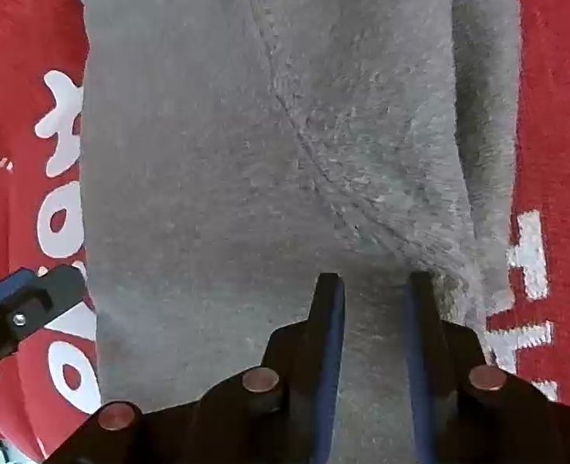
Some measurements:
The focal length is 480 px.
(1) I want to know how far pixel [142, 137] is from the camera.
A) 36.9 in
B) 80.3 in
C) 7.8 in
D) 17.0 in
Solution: C
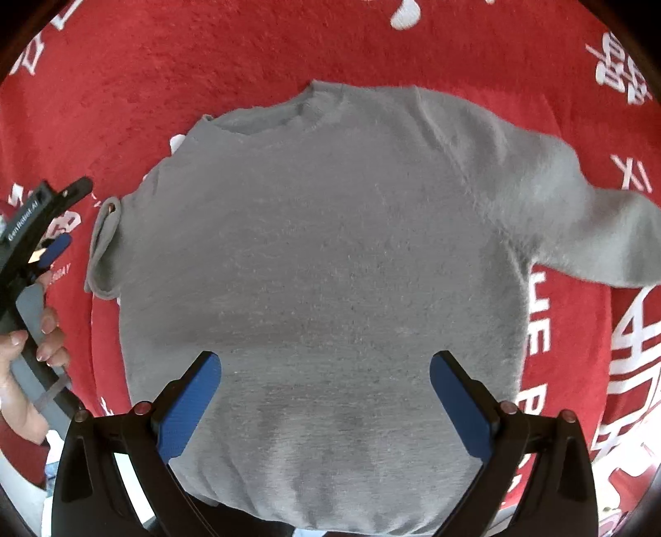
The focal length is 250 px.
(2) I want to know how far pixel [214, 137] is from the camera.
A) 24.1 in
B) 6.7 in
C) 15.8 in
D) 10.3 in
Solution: D
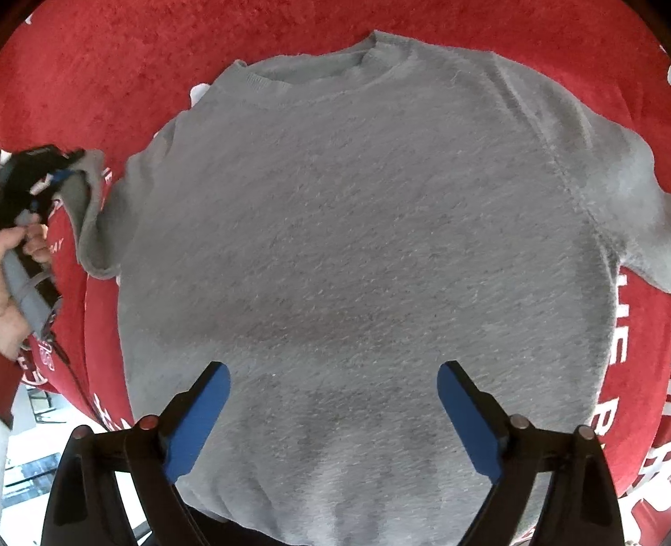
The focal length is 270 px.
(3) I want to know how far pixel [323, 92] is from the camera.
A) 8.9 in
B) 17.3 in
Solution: A
